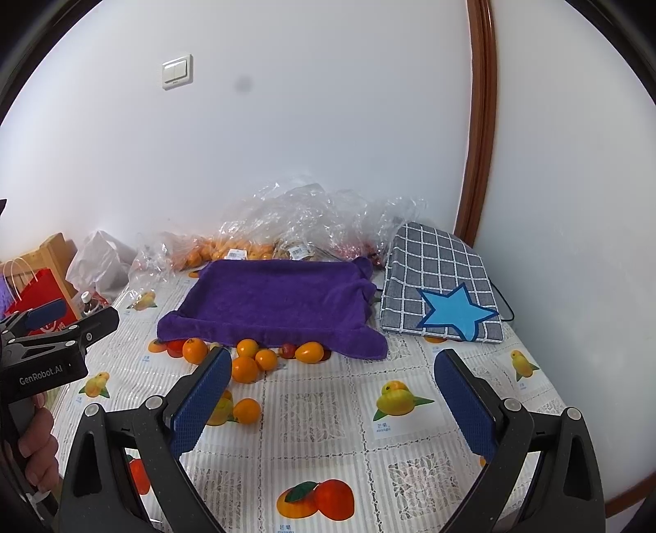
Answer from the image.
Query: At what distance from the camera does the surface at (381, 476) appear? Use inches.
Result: Roughly 8.6 in.
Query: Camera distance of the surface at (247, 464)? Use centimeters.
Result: 22.4 cm or so.
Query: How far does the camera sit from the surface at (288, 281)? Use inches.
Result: I'd say 21.3 in.
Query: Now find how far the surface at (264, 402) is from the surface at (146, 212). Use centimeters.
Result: Looks like 68.3 cm.
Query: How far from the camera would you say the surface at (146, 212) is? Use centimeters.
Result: Approximately 61.0 cm.
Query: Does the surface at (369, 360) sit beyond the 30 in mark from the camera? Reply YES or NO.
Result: NO
